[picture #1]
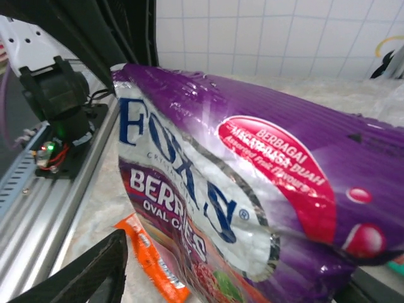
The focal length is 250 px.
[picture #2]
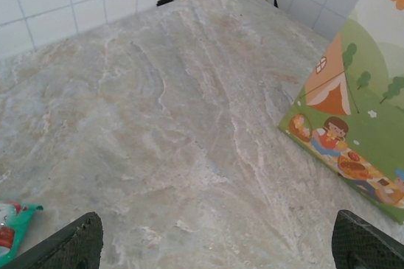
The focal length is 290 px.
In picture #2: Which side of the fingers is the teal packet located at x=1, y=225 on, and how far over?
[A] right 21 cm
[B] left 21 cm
[B]
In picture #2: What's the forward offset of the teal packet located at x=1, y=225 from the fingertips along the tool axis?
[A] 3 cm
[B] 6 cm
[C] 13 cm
[C]
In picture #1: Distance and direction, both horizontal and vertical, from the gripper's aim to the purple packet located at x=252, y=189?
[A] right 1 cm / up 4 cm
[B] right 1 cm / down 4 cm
[A]
